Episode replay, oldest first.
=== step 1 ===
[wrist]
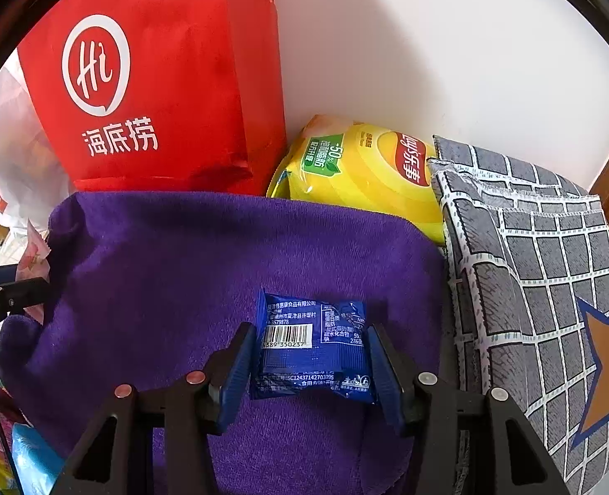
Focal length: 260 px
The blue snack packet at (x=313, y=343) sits 10cm from the camera.
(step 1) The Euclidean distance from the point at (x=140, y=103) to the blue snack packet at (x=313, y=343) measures 17cm.
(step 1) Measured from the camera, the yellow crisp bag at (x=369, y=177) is 18cm away.
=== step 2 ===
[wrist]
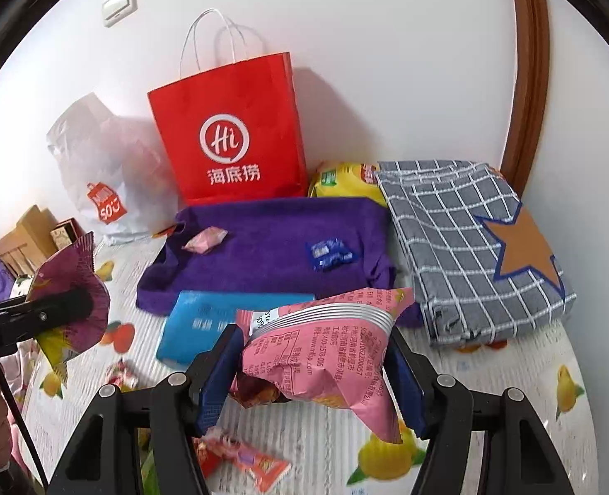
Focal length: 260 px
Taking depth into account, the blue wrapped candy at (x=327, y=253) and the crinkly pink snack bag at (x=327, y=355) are 26cm apart.
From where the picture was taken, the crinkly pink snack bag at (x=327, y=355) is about 8cm away.
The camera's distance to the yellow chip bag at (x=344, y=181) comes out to 43cm.
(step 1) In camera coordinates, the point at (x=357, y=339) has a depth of 10cm.
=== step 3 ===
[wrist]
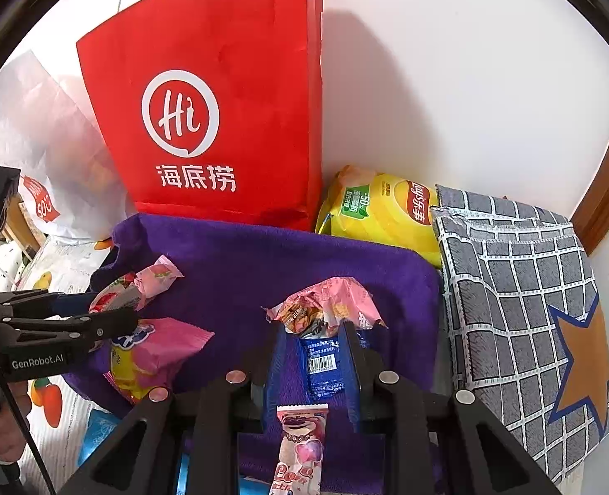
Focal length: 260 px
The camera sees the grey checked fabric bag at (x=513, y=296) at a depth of 19cm.
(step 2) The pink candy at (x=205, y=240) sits 37cm from the camera.
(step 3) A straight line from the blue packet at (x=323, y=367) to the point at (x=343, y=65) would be 29cm long.
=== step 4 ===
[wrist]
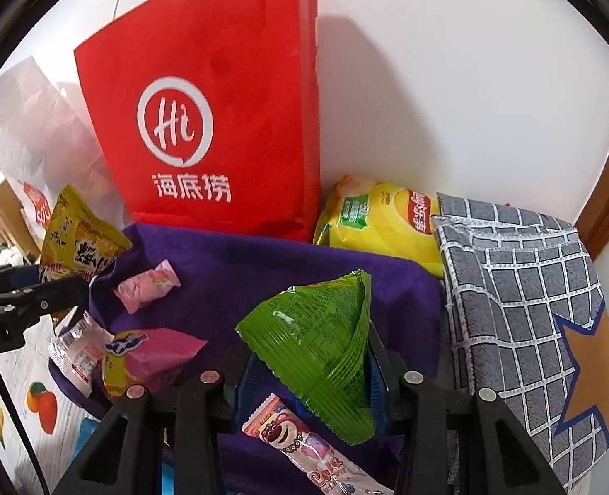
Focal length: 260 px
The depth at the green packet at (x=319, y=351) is 8cm.
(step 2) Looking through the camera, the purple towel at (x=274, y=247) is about 38cm away.
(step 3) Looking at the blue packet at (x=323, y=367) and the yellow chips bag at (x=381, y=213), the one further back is the yellow chips bag.
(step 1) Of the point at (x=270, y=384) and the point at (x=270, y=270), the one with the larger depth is the point at (x=270, y=270).
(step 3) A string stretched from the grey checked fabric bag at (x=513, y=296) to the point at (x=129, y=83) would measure 42cm.
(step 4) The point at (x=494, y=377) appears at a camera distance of 12cm.
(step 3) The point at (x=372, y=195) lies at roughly 26cm from the camera.
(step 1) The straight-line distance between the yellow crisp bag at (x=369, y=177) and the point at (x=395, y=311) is 10cm.
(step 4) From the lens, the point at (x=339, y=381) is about 8cm away.
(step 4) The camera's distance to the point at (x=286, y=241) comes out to 24cm.
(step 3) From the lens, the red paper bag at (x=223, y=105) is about 16cm away.
